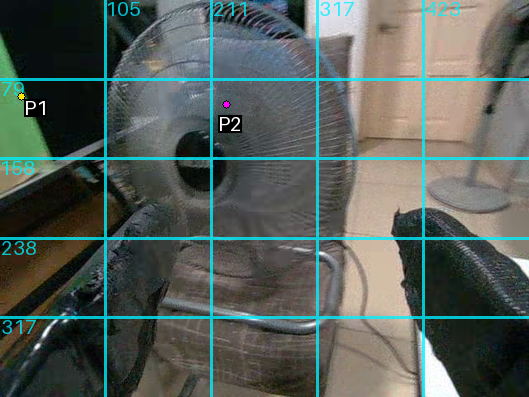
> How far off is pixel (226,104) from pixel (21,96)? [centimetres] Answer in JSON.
{"value_cm": 32.4}
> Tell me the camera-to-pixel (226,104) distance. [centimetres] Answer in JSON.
{"value_cm": 45.4}
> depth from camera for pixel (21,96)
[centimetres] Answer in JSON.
{"value_cm": 50.7}
